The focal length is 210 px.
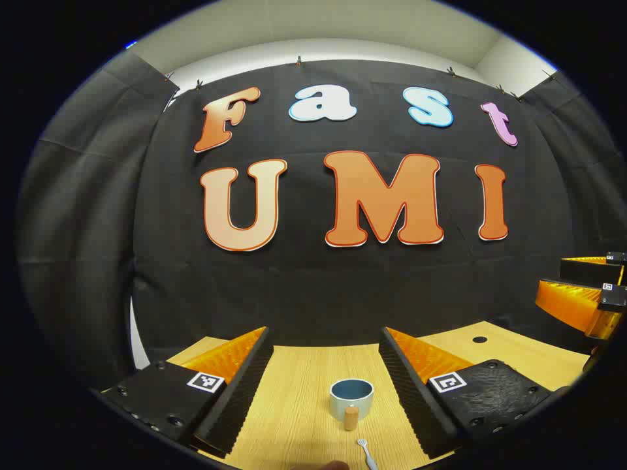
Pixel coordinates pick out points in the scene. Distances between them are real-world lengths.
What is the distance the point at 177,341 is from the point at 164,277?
0.342 m

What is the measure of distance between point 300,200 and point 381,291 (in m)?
0.418

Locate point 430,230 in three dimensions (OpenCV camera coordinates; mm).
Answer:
(367, -17, 587)

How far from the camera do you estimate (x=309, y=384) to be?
378 millimetres

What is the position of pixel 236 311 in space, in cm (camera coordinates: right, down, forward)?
(-27.8, 30.7, 66.4)

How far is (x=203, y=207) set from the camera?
66.8 cm

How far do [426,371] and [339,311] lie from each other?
0.598 metres

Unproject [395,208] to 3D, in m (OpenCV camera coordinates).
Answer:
(0.248, -0.093, 0.596)

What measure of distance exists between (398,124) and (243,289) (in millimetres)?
860

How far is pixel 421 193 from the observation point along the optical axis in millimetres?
588

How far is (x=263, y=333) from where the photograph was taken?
131mm

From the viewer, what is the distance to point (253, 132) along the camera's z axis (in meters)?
0.654

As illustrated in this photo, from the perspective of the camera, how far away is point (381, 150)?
613 millimetres

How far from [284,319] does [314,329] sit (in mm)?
108

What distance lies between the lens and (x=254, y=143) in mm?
652

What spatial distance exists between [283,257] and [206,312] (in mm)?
411

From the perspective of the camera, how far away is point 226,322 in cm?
66.8

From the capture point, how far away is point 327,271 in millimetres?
633
